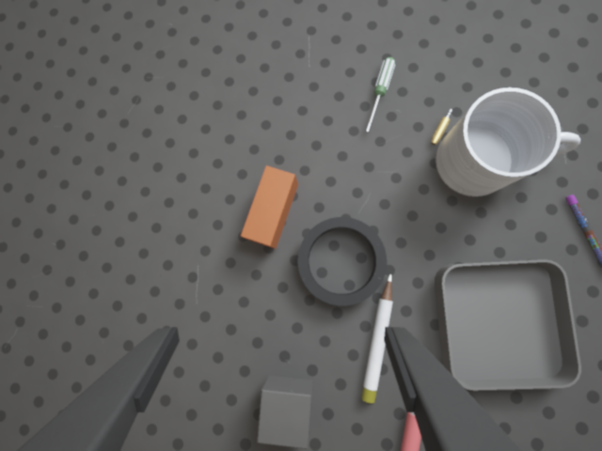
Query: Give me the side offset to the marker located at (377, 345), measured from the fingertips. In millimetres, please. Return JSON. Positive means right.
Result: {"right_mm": 91}
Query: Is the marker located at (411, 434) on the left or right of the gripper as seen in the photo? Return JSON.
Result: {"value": "right"}
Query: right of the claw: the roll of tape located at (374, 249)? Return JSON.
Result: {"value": true}
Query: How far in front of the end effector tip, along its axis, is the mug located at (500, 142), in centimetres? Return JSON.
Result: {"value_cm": 30.1}
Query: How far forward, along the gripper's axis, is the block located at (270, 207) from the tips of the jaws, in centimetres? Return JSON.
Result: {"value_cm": 24.2}
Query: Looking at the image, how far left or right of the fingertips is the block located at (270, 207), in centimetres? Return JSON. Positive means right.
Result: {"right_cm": -2.7}
